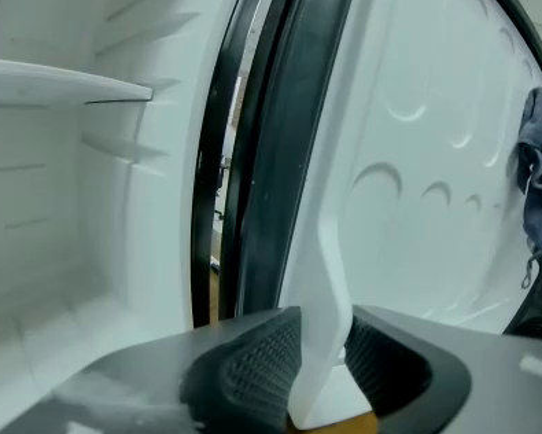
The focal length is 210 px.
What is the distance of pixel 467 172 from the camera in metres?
0.122

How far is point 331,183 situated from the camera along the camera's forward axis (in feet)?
0.292

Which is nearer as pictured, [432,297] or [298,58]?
[298,58]

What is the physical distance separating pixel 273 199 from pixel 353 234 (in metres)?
0.062

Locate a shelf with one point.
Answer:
[10, 80]

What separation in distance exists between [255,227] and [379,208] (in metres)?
0.080

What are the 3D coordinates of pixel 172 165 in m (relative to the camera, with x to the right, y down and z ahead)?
(-0.056, -0.028, 0.114)

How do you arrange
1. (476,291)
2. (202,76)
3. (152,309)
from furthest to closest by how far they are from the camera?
1. (476,291)
2. (152,309)
3. (202,76)

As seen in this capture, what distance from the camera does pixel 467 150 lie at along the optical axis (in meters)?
0.114

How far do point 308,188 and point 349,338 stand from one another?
0.261 ft

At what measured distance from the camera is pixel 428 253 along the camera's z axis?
0.479 feet

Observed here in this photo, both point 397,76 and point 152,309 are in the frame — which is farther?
point 152,309

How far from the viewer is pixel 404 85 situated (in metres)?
0.093

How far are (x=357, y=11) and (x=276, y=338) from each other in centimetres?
16.1

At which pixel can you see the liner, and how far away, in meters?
(448, 160), 0.115 meters

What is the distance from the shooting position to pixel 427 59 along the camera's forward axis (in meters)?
0.087

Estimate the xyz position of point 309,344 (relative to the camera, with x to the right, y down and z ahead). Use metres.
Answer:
(0.019, 0.072, 0.107)

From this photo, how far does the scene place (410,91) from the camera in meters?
0.095

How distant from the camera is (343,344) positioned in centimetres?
9.1
